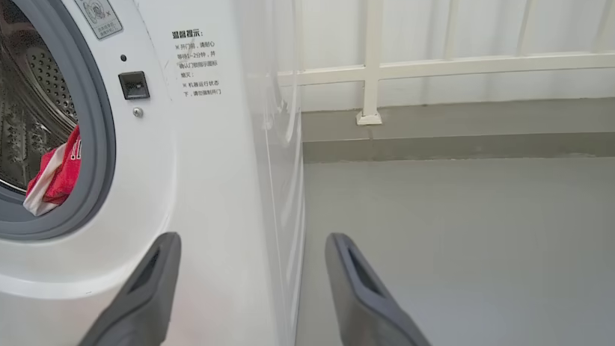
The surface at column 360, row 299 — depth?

Approximately 8.4 centimeters

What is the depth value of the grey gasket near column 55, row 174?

Approximately 40.9 centimeters

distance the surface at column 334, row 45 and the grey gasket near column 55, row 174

Approximately 100.3 centimeters

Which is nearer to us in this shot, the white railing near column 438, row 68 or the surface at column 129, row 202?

The surface at column 129, row 202

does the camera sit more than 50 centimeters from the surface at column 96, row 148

No

